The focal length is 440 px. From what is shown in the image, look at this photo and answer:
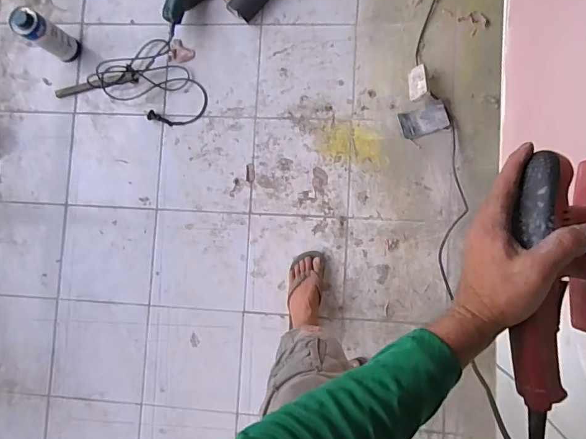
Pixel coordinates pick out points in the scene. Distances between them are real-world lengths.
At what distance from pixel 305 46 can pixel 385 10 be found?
28.2cm

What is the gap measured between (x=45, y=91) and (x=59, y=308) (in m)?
0.749

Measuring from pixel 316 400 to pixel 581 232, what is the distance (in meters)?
0.256

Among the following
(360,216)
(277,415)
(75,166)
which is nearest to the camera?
(277,415)

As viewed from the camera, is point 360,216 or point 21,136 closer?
point 360,216

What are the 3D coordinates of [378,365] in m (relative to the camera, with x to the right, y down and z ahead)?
(0.074, 0.125, 0.373)

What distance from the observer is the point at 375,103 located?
1364mm

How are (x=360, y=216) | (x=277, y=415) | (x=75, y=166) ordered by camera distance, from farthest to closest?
(x=75, y=166) → (x=360, y=216) → (x=277, y=415)

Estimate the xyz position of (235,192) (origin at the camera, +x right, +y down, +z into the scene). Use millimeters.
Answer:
(-185, -86, 1425)

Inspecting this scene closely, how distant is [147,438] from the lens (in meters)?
1.463

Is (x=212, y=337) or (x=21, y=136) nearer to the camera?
(x=212, y=337)

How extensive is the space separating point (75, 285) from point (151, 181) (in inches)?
17.12

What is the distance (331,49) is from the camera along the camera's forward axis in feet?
4.601

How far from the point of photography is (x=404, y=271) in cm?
132.5

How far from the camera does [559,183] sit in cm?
36.7

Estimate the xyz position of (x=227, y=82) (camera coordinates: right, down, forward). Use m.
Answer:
(-0.215, -0.454, 1.456)

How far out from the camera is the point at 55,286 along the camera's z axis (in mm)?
1550

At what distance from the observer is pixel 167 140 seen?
147.0 centimetres

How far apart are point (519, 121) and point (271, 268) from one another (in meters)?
0.848

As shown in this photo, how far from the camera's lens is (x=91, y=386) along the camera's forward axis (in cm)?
153.9

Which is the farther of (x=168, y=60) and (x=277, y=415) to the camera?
(x=168, y=60)

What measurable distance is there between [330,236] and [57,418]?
3.729 ft

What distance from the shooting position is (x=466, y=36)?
4.388 ft
